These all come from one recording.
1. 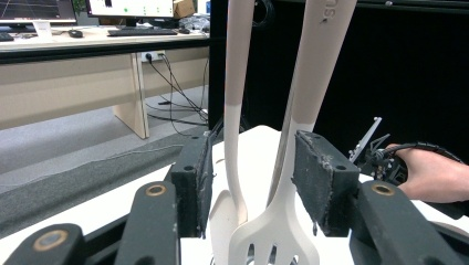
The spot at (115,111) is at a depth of 6.7 ft.
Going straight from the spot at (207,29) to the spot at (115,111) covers 3.4 ft.
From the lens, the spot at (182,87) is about 6.1 ft away.
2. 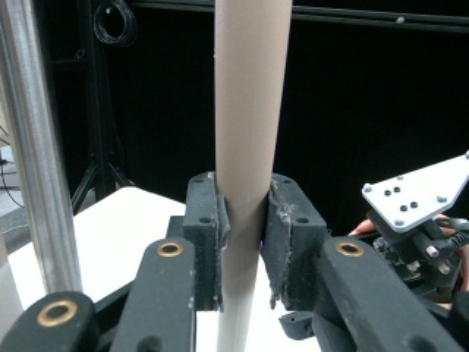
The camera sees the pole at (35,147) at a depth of 0.4 ft.
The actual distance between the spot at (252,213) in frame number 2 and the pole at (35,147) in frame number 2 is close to 0.3 ft.
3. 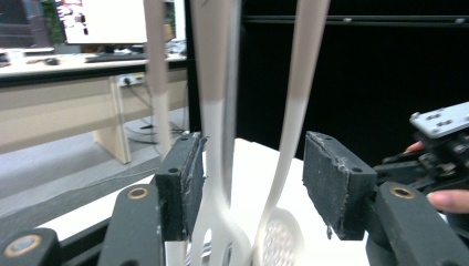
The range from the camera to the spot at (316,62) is 3.8 ft.
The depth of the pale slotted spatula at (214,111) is 0.5 ft.
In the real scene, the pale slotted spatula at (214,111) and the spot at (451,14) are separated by 3.6 ft, point to point.
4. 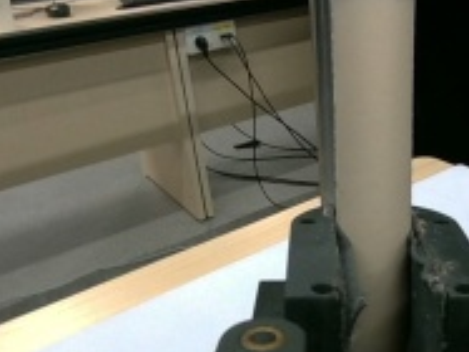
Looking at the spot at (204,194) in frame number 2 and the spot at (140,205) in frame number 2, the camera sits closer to the spot at (204,194) in frame number 2.
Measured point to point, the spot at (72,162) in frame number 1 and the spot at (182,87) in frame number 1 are 2.9 ft apart.
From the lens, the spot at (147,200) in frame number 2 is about 2.1 ft away.
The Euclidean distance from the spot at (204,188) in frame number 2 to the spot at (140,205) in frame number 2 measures 1.8 ft.
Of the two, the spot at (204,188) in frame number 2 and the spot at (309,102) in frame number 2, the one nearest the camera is the spot at (204,188) in frame number 2.
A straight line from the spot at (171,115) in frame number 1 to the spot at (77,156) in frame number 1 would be 2.7 ft long.
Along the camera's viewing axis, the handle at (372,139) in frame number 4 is 0.3 ft out.
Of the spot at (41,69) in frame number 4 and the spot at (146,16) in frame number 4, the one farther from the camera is the spot at (41,69) in frame number 4.
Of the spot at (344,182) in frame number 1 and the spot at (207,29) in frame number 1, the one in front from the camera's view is the spot at (344,182) in frame number 1.
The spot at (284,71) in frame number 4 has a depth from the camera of 6.2 ft.
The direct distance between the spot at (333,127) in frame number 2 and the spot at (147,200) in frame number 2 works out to 2.3 ft.
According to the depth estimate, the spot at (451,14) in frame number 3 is 2.7 ft from the camera.
